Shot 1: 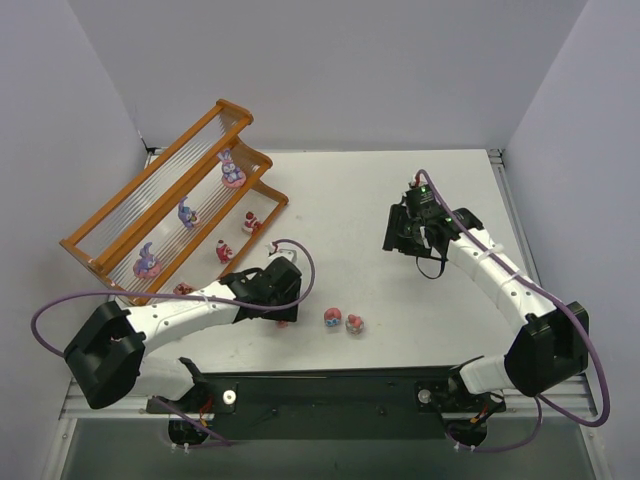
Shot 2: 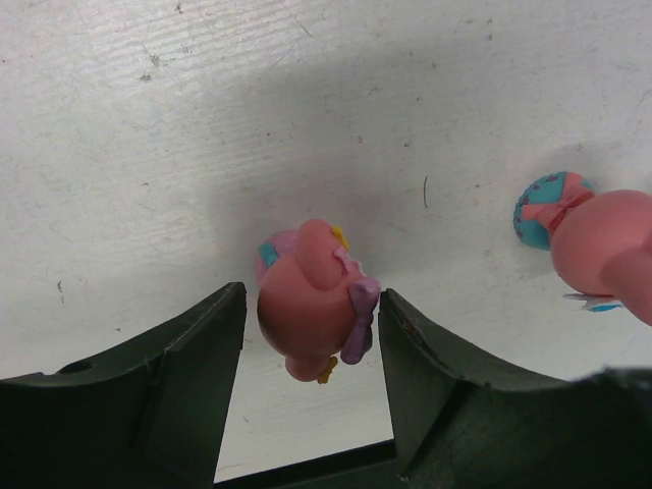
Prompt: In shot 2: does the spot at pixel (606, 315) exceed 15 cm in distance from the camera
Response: yes

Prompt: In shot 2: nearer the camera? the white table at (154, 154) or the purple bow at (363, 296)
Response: purple bow

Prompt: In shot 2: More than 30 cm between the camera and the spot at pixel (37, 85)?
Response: no

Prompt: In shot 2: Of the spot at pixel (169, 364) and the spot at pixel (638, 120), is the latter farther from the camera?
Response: yes

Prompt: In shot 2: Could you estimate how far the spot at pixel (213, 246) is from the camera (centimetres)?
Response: 17.5

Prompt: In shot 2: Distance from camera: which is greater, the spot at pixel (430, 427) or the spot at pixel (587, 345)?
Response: spot at pixel (587, 345)

